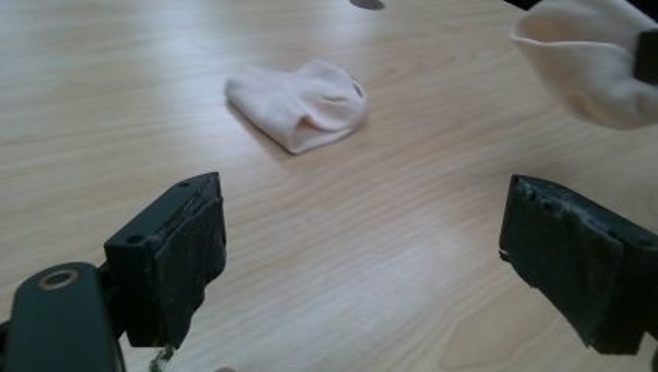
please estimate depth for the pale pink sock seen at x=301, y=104 0.24 m
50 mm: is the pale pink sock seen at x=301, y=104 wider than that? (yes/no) yes
